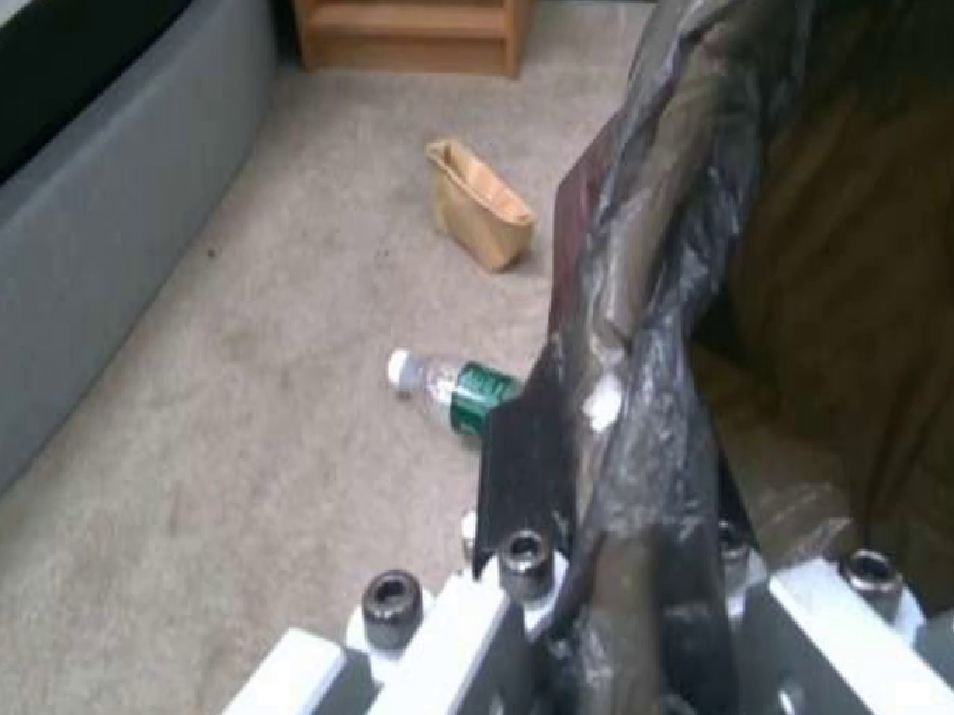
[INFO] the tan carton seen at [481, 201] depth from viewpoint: 34 in
